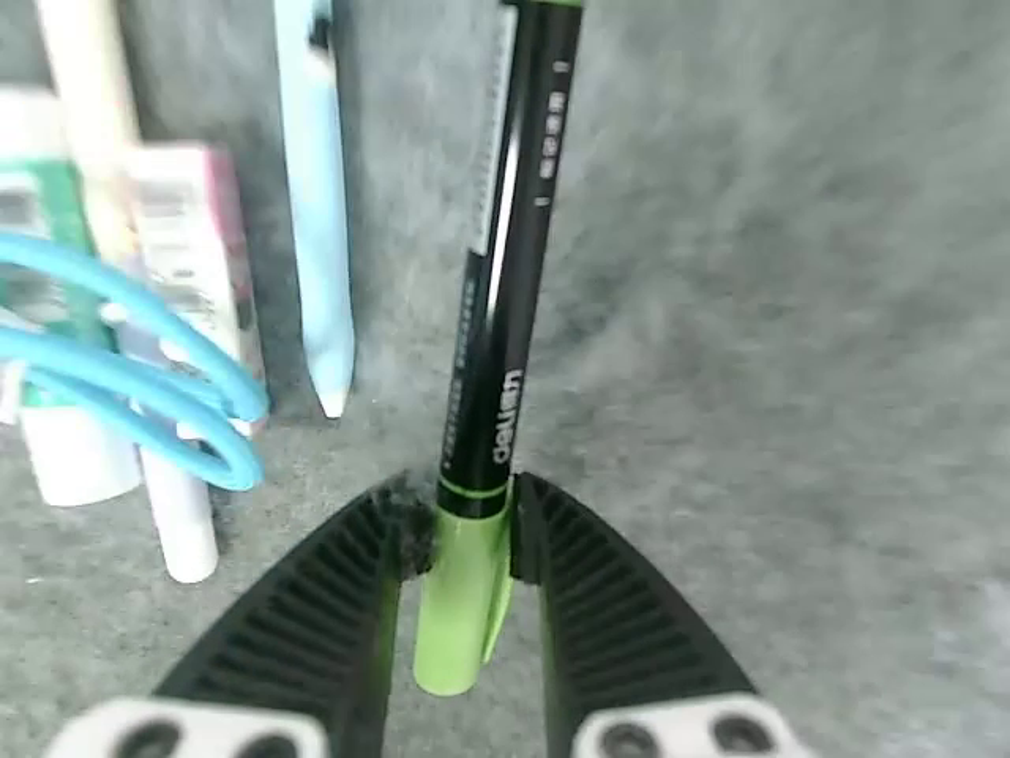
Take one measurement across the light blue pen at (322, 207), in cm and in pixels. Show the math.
Real span ~ 1.1 cm
Opposite edges: (291, 210), (346, 206)
Span in pixels = sqrt((346 - 291)**2 + (210 - 206)**2) = 55 px
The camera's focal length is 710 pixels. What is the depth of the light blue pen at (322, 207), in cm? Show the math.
Depth = focal length * real span / span in pixels = 710 * 1.1 / 55 = 14.2 cm
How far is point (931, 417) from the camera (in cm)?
17.4
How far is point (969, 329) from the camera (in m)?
0.168
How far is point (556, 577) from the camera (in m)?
0.105
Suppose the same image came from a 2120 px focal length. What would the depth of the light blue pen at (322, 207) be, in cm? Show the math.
Depth = focal length * real span / span in pixels = 2120 * 1.1 / 55 = 42.4 cm
